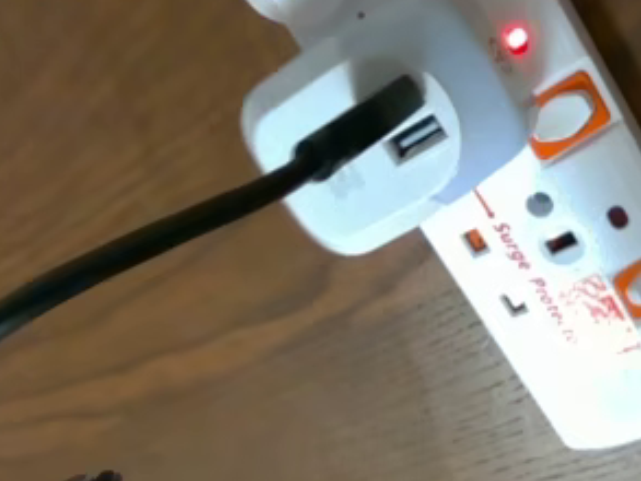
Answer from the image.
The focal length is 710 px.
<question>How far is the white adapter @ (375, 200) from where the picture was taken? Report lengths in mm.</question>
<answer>173 mm.</answer>
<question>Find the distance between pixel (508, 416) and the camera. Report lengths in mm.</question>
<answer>256 mm.</answer>
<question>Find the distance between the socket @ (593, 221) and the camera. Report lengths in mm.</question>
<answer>183 mm.</answer>
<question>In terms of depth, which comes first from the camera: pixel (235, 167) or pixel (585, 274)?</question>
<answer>Pixel (585, 274).</answer>
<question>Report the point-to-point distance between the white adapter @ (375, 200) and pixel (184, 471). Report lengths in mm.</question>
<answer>225 mm.</answer>
